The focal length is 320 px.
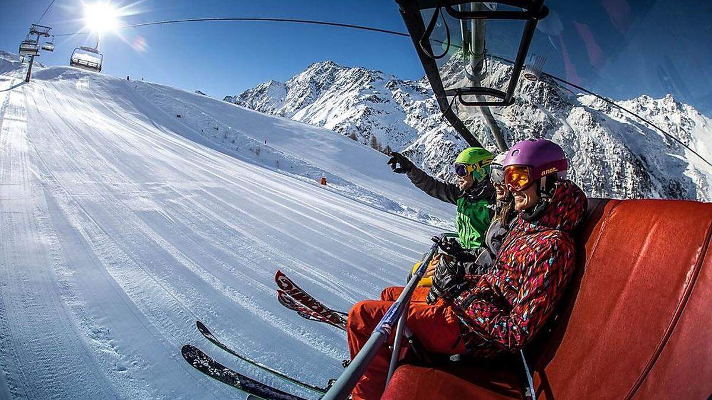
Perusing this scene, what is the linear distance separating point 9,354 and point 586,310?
2651 mm

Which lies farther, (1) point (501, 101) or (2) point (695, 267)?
(1) point (501, 101)

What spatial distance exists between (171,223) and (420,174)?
3.11 metres

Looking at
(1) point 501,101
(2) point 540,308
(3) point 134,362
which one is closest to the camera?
(2) point 540,308

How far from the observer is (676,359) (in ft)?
2.64

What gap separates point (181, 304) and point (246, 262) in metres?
0.98

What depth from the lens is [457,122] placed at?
495cm

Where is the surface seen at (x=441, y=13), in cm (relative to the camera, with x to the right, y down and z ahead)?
(76, -167, 289)

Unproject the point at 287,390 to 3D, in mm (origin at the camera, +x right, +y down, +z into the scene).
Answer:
(-372, 1034, 1764)

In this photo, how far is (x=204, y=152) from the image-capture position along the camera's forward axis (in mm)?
10555

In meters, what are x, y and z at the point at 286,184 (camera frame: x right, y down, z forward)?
(-1.84, -0.42, 8.55)

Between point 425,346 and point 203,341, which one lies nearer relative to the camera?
point 425,346

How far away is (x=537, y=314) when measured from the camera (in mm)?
1251

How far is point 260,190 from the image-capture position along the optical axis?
692 centimetres

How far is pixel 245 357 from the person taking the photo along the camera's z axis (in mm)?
1954

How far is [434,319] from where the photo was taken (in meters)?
1.46

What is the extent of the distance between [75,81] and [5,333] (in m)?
27.9

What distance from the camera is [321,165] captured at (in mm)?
14539

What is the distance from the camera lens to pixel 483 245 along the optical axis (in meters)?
2.72

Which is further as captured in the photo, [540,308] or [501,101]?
[501,101]

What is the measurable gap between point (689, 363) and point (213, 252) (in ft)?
11.6

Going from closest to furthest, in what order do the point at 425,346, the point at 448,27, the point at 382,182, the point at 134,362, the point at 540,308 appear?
1. the point at 540,308
2. the point at 425,346
3. the point at 134,362
4. the point at 448,27
5. the point at 382,182

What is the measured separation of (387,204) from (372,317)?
8.90 metres
